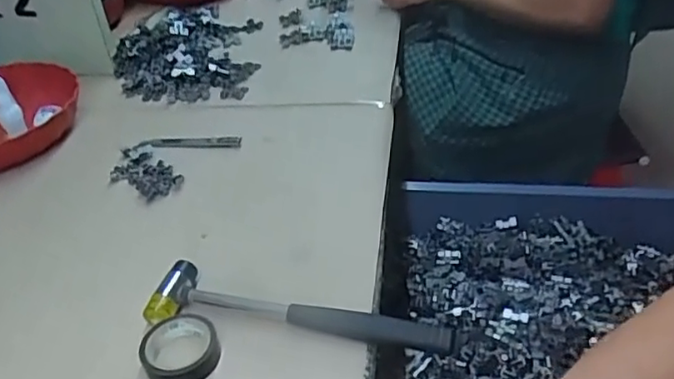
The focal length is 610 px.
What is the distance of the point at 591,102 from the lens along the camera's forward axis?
966 mm

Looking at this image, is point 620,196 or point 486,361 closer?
point 486,361

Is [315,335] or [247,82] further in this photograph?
[247,82]

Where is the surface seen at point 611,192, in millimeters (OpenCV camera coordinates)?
(359, 5, 817)

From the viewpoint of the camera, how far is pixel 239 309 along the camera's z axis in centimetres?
50.1

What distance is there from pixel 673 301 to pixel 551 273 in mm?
445

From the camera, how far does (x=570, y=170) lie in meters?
1.078

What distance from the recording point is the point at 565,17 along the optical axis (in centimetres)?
88.5

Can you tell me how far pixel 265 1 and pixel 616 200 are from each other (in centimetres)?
71.0

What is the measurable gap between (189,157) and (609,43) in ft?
2.234

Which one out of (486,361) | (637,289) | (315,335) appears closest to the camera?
(315,335)

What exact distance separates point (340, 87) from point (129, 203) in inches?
12.51

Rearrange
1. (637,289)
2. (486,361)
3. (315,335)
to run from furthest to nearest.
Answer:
(637,289), (486,361), (315,335)

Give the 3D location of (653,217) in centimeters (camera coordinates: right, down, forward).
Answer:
(41.2, 3.8, 81.7)

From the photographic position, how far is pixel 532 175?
42.11 inches

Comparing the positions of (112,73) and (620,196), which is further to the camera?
(112,73)

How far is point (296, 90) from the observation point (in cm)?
82.1

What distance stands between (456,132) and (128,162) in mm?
517

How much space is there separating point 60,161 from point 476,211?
1.821ft

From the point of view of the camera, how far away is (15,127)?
0.763 m

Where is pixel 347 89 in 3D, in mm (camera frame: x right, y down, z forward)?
(14, -133, 818)

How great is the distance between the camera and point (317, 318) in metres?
0.482

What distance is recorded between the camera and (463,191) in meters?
0.859
